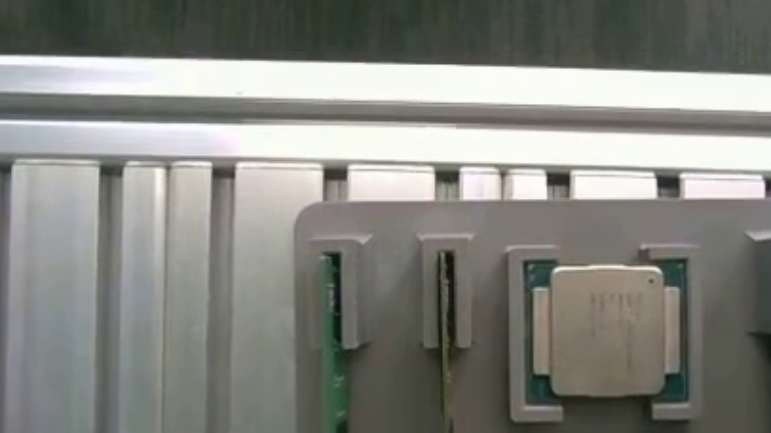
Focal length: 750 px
**Question:** Check this for me: is the silver processor chip narrower than 0.02 m? True or false?
**Answer:** False.

**Question:** Should the silver processor chip be moved right or left so that it lands in the horizontal middle of the photo?
**Answer:** Left.

